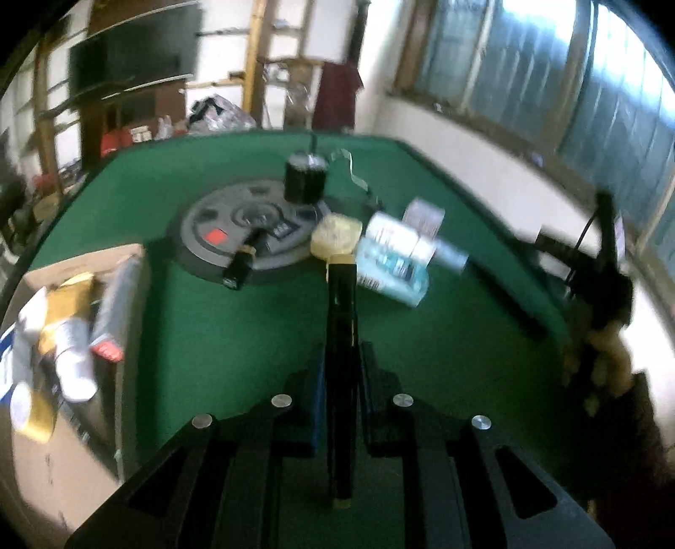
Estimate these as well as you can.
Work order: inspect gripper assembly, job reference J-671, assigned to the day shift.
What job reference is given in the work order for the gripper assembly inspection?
The job reference is J-671.
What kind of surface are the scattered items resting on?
A green tabletop
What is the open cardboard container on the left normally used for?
Holding or storing items
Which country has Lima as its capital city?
Lima is the capital city of Peru.
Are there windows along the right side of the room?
Yes, there are windows along the right side.
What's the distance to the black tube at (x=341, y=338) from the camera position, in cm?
11.3 centimeters
